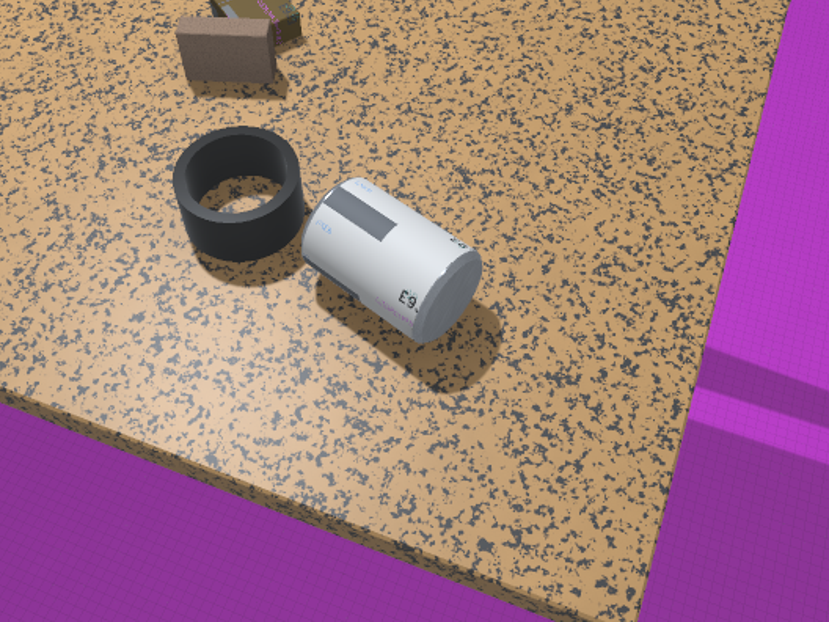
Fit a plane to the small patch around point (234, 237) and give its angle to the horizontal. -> 90°
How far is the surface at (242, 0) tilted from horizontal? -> 0°
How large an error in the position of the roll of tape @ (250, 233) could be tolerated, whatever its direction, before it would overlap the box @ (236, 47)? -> 3.7 inches
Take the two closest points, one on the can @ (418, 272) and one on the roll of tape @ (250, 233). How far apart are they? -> 1.2 inches
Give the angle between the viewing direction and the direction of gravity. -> 33°
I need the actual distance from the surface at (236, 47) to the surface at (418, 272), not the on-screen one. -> 11.4 inches
